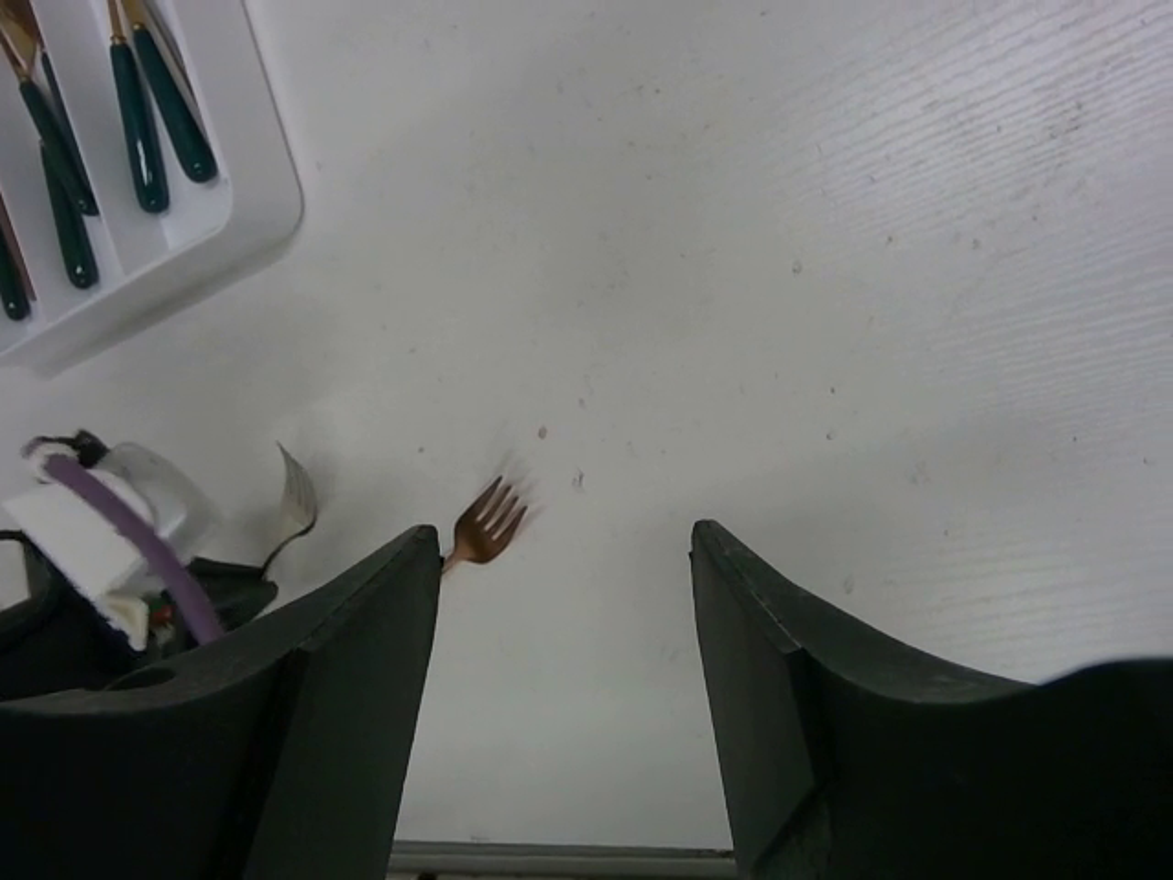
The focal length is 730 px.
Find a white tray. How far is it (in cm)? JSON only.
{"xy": [222, 72], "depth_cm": 33.3}
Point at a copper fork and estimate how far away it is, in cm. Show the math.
Pixel: (486, 527)
Edges: (462, 514), (500, 551)
Size in the image = sqrt((500 - 462)**2 + (551 - 514)**2) = 53 px
Real size ~ 2.6 cm
Distance from the camera = focal length * real size / size in the image = 730 * 2.6 / 53 = 35.8 cm
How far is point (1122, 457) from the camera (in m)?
0.235
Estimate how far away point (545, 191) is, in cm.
30.5
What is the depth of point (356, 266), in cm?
35.4
